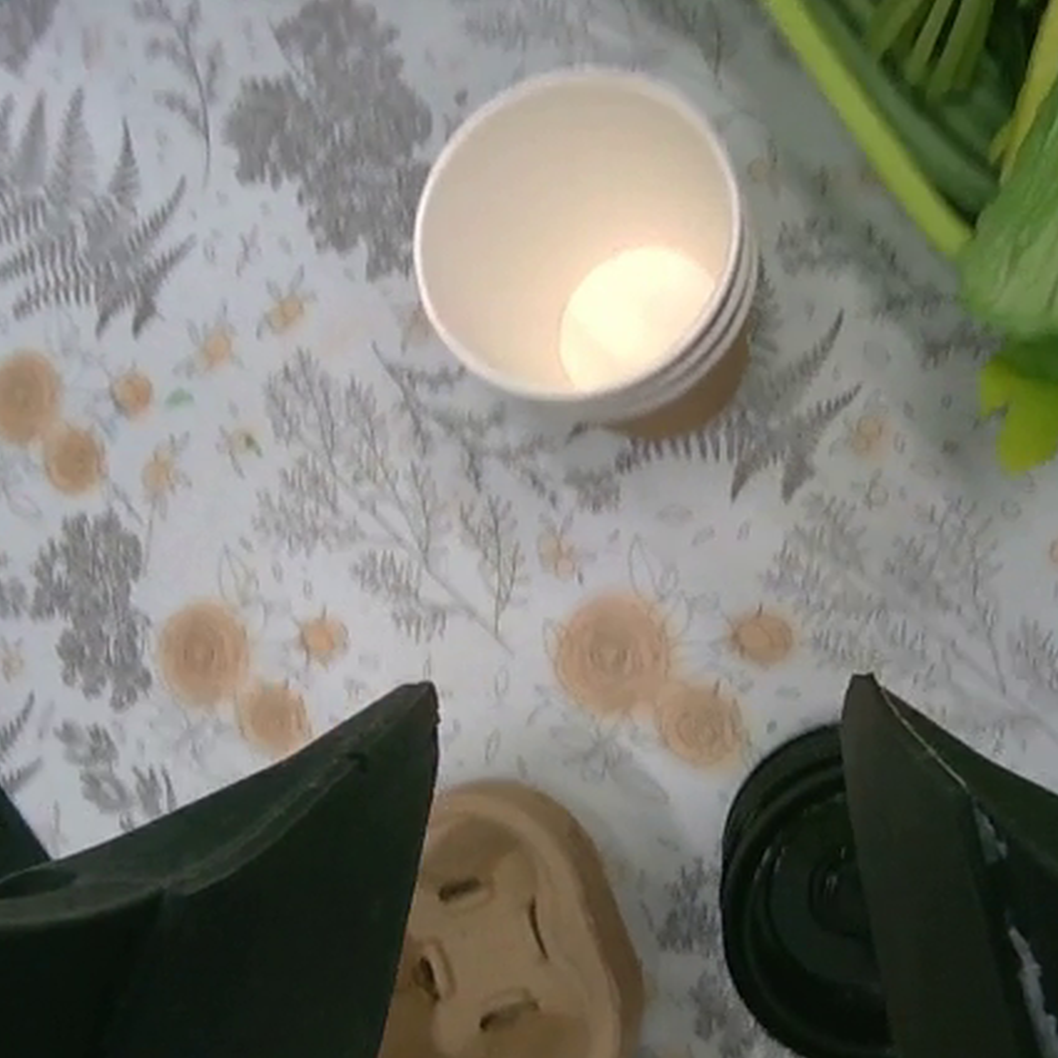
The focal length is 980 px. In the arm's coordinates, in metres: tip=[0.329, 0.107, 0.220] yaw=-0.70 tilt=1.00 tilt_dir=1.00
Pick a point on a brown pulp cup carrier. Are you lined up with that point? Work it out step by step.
Brown pulp cup carrier: pixel (516, 994)
Where the gripper would land if lowered vertically: (760, 701)
Offset right in the picture ~ -0.080 m
Offset up in the picture ~ -0.099 m
Picture right, in the arm's axes = (cos(yaw), sin(yaw)) = (cos(-0.70), sin(-0.70)) = (0.765, -0.644)
Picture up, in the arm's axes = (-sin(yaw), cos(yaw)) = (0.644, 0.765)
Move = offset right * picture right + offset up * picture up = -0.080 * (0.765, -0.644) + (-0.099) * (0.644, 0.765) = (-0.125, -0.024) m
Target = tip + move = (0.329, 0.107) + (-0.125, -0.024) = (0.204, 0.083) m
Distance to move = sqrt((-0.125)**2 + (-0.024)**2) = 0.127 m
Lined up (within 0.02 m)? 0.127 >= 0.02, so no
